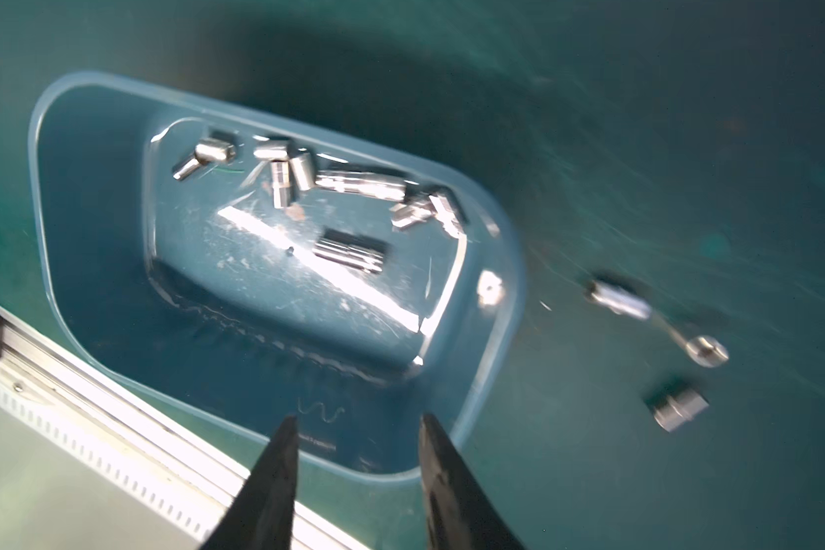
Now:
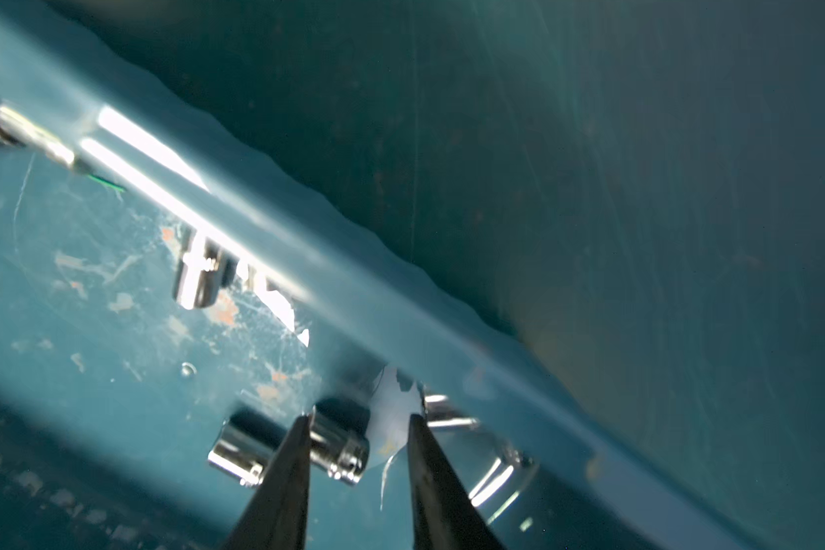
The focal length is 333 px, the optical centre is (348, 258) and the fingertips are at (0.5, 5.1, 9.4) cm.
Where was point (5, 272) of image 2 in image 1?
[208, 229]
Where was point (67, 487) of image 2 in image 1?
[256, 329]
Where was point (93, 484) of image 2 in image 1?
[265, 326]
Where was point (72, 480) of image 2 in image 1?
[256, 326]
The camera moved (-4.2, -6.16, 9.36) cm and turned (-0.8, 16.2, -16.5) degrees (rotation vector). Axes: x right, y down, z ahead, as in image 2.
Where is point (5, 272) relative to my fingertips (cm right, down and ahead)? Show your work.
Match in image 1: (208, 229)
Lens distortion: small
With the camera's turn undone = (208, 229) rotated by (0.8, -16.2, 16.5) degrees = (98, 158)
Parallax in y = 158 - 272 = -114 px
Pixels from centre = 158 - 258 = -100 px
Depth = (focal length * move down - pixels from centre * move ahead) / parallax = (333 * (-6.16) - (-100) * 9.36) / (-114) = (-2051.28 - (-936)) / (-114) = -1115.28 / (-114) = 9.8 cm
Right of the camera = (x - centre x) * depth / focal length = (5 - 348) * 9.8 / 333 = -10.1 cm
Down from the camera = (y - centre y) * depth / focal length = (272 - 258) * 9.8 / 333 = 0.4 cm
Offset = (right, down, depth) - fingertips = (-10.1, 0.4, 9.8) - (0.5, 5.1, 9.4) = (-10.6, -4.7, 0.4) cm
Between the fingers? no
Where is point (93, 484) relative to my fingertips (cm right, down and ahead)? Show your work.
Match in image 1: (265, 326)
Lens distortion: small
With the camera's turn undone = (265, 326) rotated by (0.8, -16.2, 16.5) degrees = (138, 285)
Parallax in y = 285 - 484 = -199 px
Pixels from centre = 285 - 258 = 27 px
Depth = (focal length * move down - pixels from centre * move ahead) / parallax = (333 * (-6.16) - 27 * 9.36) / (-199) = (-2051.28 - 252.72) / (-199) = -2304 / (-199) = 11.6 cm
Right of the camera ≈ -8.9 cm
Down from the camera ≈ 7.4 cm
Offset = (right, down, depth) - fingertips = (-8.9, 7.4, 11.6) - (0.5, 5.1, 9.4) = (-9.4, 2.3, 2.2) cm
Between the fingers? no
